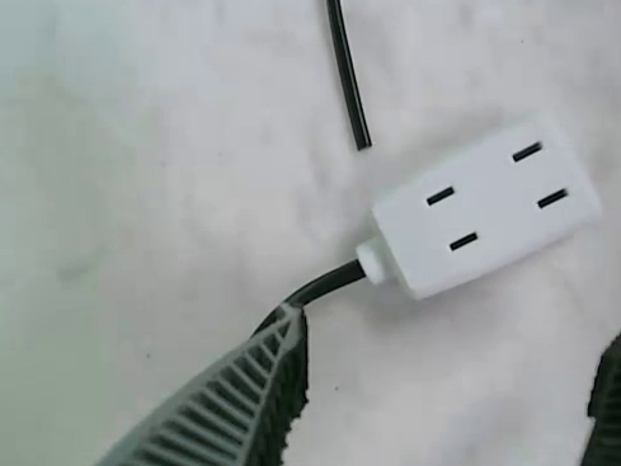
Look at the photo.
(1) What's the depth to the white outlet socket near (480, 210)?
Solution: 128 mm
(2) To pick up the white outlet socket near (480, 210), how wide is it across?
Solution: 28 mm
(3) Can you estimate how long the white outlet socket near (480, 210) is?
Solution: 56 mm
